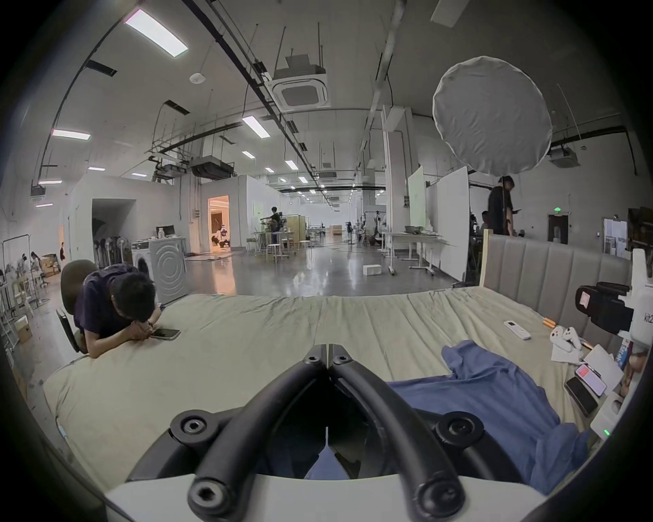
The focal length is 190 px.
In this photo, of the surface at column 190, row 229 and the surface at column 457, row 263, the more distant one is the surface at column 190, row 229.
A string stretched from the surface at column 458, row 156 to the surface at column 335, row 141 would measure 6.9 metres.
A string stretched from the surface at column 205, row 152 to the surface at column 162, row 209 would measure 2.6 metres.
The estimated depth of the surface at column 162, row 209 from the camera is 5.2 metres.
